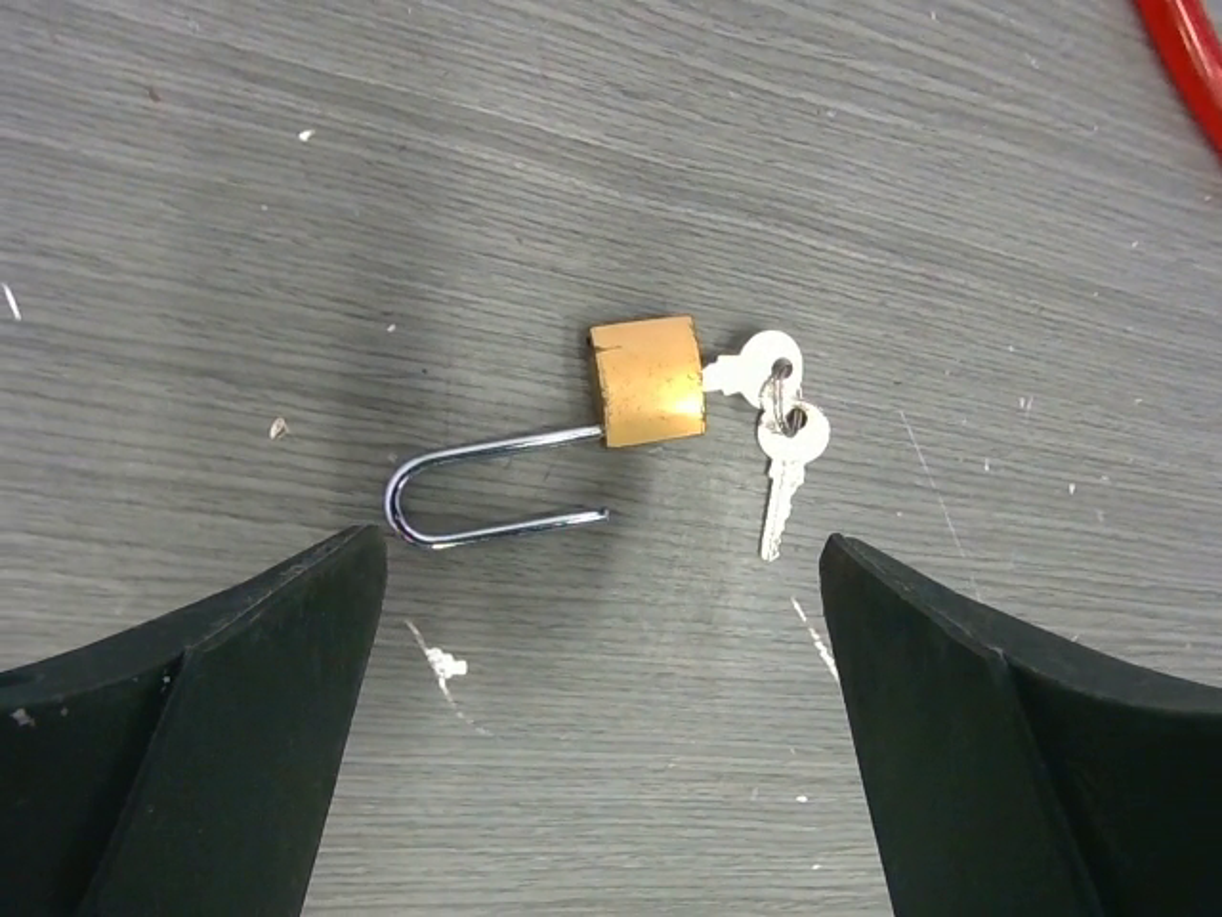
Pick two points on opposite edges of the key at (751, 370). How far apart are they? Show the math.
Actual size ≈ 1.6 cm
Edges: (745, 344), (759, 401)
Size in pixels = √((759 - 745)² + (401 - 344)²) = 59 px
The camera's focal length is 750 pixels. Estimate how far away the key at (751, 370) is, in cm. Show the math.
Depth = focal length × actual size / size in pixels = 750 × 1.6 / 59 = 20.3 cm
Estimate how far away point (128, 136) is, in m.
0.156
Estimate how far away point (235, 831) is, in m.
0.091
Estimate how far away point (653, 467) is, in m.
0.196
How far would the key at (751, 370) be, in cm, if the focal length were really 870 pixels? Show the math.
Depth = focal length × actual size / size in pixels = 870 × 1.6 / 59 = 23.6 cm
